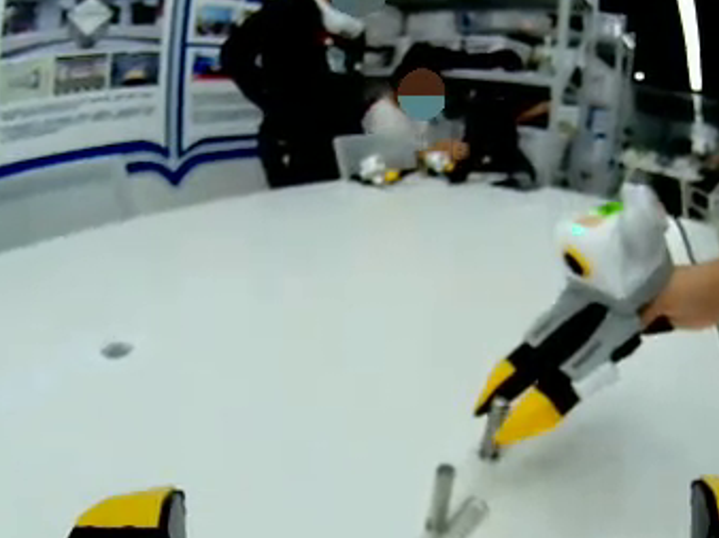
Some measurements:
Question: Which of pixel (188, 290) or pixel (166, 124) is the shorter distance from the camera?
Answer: pixel (188, 290)

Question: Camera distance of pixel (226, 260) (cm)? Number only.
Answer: 73.7

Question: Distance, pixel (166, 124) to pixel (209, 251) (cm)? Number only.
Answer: 164.5

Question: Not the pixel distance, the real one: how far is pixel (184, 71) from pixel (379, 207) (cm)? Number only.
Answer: 158.0

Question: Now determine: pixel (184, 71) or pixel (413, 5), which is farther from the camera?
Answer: pixel (413, 5)

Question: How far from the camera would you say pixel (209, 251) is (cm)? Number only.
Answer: 77.5

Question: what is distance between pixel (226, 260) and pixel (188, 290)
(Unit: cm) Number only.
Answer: 12.9

